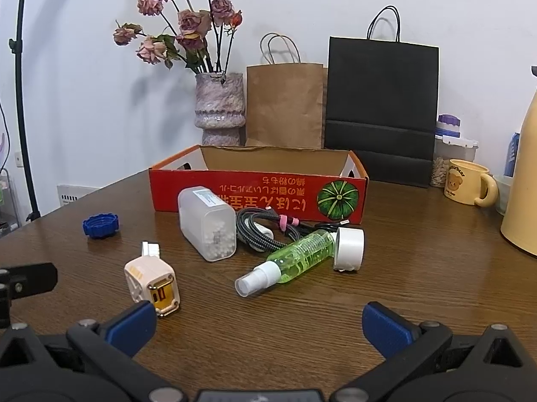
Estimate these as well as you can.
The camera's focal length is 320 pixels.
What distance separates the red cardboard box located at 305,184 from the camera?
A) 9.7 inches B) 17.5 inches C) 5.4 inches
B
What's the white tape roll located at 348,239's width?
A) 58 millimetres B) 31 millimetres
B
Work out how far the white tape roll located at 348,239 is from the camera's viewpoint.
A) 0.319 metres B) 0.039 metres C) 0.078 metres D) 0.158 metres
A
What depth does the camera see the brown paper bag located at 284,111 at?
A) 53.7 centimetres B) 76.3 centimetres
B
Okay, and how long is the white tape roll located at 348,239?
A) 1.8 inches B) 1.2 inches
A
